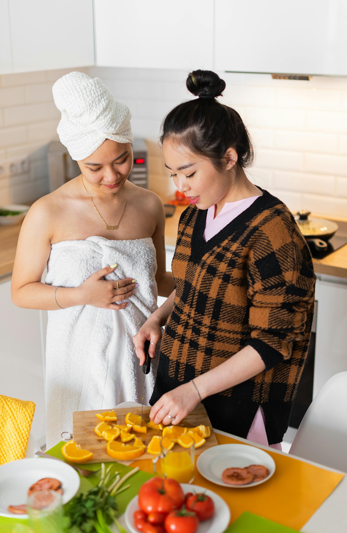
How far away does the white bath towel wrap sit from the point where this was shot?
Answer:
~2.37 meters
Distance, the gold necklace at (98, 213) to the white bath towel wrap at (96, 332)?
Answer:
~0.35 meters
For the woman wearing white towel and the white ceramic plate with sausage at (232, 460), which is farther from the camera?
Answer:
the woman wearing white towel
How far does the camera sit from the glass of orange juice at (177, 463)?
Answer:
~1.73 meters
